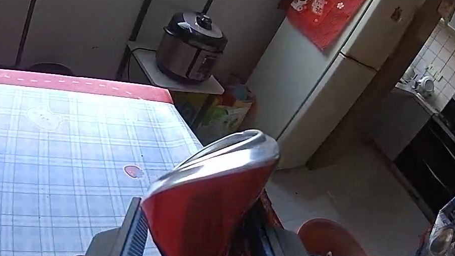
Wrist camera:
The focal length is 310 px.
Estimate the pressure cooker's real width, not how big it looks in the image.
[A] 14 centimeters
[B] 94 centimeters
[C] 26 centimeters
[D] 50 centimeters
[C]
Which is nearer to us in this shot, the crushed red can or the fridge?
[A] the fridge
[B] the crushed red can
[B]
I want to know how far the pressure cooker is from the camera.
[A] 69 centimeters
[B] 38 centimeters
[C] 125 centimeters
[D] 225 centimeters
[C]
